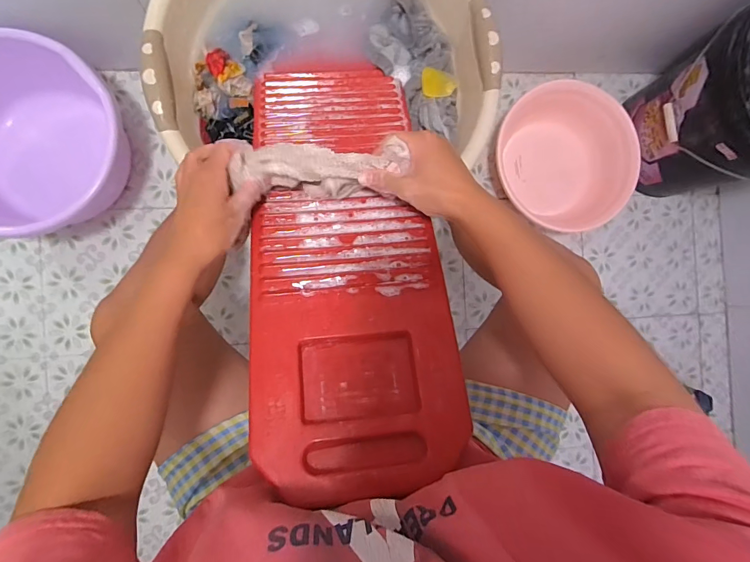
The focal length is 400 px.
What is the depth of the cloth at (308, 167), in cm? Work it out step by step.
Edge pixels: (229, 175), (409, 165)
Physical size ≈ 18.7 cm
Size in the image = √((409 − 229)² + (175 − 165)²) = 180 px
Depth = focal length × physical size ÷ size in the image = 400 × 18.7 ÷ 180 = 41.6 cm
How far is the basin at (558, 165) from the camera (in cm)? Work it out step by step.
Edge pixels: (567, 79), (567, 233)
Physical size ≈ 36.2 cm
Size in the image = 233 − 79 = 154 px
Depth = focal length × physical size ÷ size in the image = 400 × 36.2 ÷ 154 = 94.0 cm
